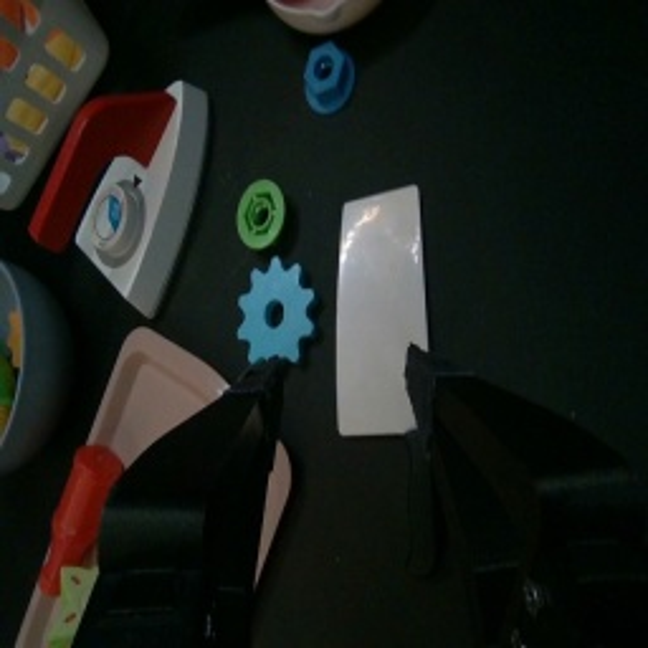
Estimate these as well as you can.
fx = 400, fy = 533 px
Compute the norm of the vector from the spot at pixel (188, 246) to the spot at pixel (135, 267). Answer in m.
0.034 m.
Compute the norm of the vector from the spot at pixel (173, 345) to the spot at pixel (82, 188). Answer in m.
0.085 m.
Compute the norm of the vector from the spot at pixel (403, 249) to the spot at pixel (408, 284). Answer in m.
0.014 m.
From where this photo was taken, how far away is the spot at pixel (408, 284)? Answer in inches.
8.0 in.
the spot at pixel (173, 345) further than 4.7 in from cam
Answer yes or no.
Yes.
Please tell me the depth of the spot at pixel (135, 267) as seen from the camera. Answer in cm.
25.0 cm.
